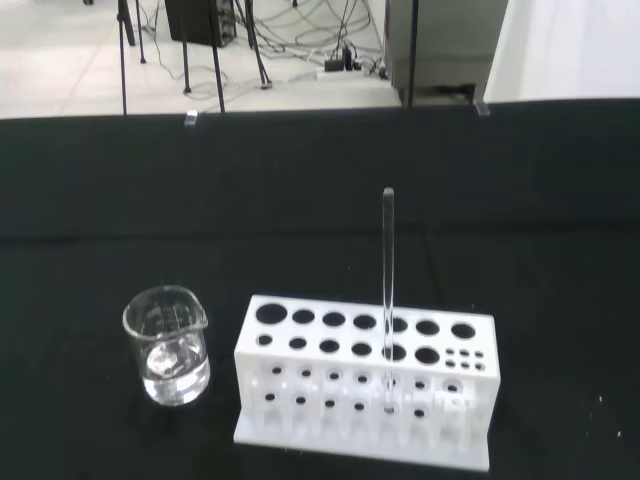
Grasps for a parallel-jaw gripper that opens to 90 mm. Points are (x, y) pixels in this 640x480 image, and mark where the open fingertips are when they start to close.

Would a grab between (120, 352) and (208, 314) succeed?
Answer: Yes

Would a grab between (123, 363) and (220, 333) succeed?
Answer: Yes

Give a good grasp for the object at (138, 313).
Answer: [[118, 345], [214, 317]]

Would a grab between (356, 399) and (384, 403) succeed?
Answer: No

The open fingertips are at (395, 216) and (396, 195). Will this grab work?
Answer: No

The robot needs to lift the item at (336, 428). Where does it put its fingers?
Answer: [[368, 235], [371, 212]]

